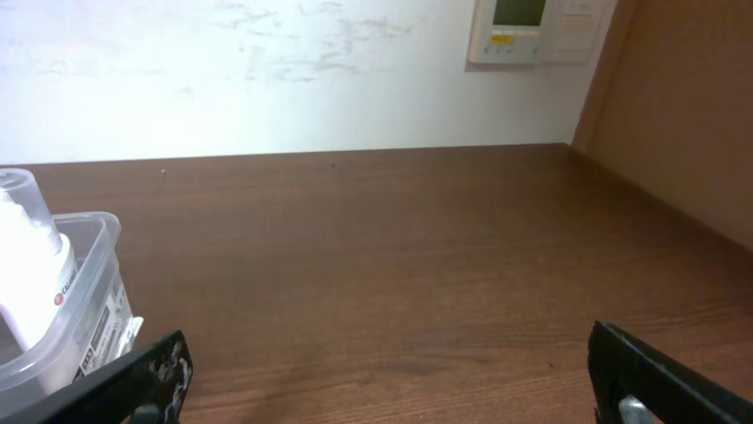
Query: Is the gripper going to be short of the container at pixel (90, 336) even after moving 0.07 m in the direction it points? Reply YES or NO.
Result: YES
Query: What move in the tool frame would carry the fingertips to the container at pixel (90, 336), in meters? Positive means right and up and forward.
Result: -0.162, -0.083, 0.093
